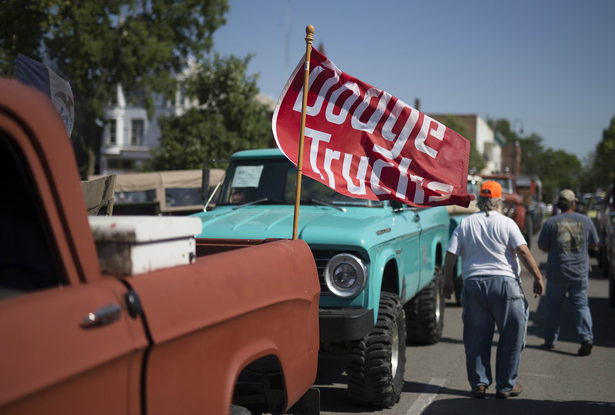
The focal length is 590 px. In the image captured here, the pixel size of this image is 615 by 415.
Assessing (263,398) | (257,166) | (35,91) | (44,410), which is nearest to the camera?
(44,410)

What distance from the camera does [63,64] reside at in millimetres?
21297

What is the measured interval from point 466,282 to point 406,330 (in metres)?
1.93

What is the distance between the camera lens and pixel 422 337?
724cm

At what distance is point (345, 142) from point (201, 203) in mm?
13843

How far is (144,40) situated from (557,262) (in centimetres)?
1874

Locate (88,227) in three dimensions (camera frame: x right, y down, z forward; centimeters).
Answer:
(-67, 6, 180)

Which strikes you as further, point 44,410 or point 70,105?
point 70,105

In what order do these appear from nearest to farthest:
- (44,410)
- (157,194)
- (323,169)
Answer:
(44,410) < (323,169) < (157,194)

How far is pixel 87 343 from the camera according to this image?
5.24 ft

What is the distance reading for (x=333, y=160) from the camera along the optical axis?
4.24 meters

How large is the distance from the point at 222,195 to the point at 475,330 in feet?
9.48

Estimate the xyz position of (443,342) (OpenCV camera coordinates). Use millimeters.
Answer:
(1779, 1760, 7699)

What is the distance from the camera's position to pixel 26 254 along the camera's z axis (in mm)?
1819

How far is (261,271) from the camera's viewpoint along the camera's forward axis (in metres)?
2.55

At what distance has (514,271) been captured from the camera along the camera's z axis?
5.34 m

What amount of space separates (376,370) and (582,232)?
374 centimetres

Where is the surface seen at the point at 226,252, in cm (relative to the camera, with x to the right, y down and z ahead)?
(-35, 20, 254)

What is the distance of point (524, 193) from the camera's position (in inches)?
1064

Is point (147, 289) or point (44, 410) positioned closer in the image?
point (44, 410)

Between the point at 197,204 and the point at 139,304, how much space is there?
1593cm

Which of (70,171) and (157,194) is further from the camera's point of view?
(157,194)

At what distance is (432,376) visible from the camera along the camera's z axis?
6.11m
